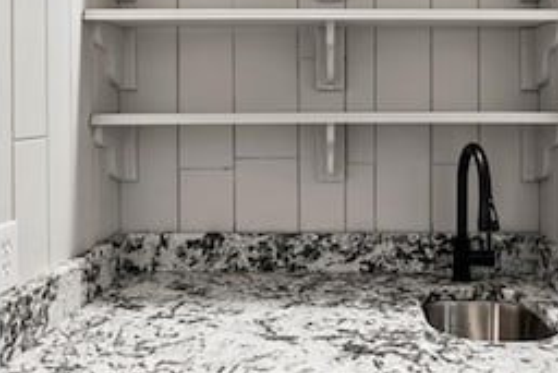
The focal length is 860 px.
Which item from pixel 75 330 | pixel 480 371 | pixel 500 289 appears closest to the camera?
pixel 480 371

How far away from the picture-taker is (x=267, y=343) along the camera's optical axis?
1.45m

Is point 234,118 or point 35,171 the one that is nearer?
point 35,171

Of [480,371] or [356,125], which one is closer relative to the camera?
[480,371]

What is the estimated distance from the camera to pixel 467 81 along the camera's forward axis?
2.05 metres

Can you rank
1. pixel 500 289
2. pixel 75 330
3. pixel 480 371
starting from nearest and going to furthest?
pixel 480 371
pixel 75 330
pixel 500 289

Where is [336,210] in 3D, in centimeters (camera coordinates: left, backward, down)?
(-14, -209, 6)

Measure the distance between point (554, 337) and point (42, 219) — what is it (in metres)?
0.95

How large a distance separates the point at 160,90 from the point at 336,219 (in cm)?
53

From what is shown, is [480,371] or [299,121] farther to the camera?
[299,121]

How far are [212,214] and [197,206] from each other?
43 millimetres

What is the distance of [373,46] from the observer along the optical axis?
6.76 ft

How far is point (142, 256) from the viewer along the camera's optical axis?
82.2 inches

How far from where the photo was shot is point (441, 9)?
1969mm

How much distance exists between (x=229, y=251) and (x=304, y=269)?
0.18 metres

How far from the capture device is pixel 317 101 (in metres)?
2.07

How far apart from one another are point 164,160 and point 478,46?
81 centimetres

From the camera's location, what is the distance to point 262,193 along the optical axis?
2093 mm

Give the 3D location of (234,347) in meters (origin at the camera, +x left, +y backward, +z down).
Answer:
(0.07, -1.43, 0.26)

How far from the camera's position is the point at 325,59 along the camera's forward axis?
200 centimetres

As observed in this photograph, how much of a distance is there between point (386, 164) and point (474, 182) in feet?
0.70

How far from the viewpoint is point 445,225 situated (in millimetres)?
2068

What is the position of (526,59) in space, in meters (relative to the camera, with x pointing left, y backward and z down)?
(-0.60, -2.03, -0.31)
